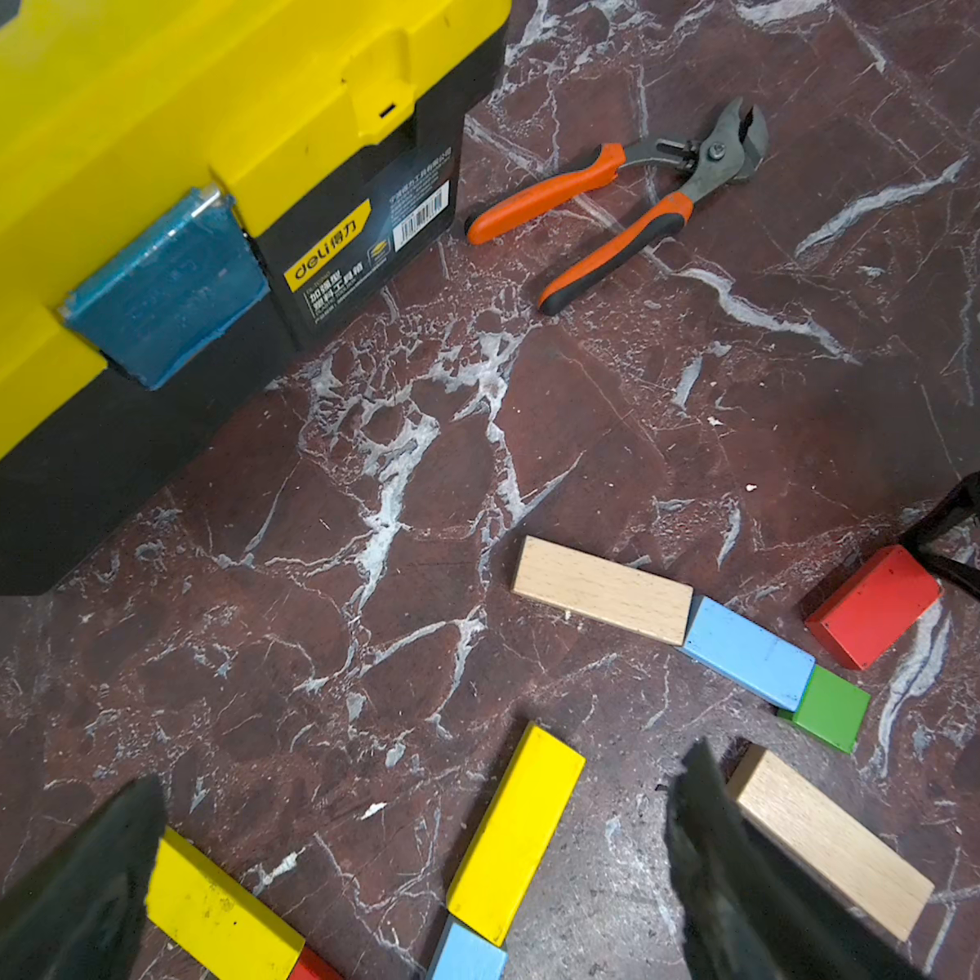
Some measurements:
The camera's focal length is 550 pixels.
Using the gripper's own axes, the move from the fingertips to the yellow toolbox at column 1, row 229 is 11.6 centimeters to the left, 7.9 centimeters up and 10.7 centimeters forward.
Using the gripper's own axes, the move from the fingertips to the big pliers at column 725, row 158 is 19.6 centimeters to the right, 10.5 centimeters up and 32.9 centimeters forward.
The red block at column 888, row 594 is located 31.2 centimeters from the end effector's fingertips.
The sideways correction needed to align the end effector with the light-blue block at column 731, row 644 is 16.4 centimeters to the right.
Along the tool axis, the light-blue block at column 731, row 644 sits beyond the tool tip by 15.5 centimeters.
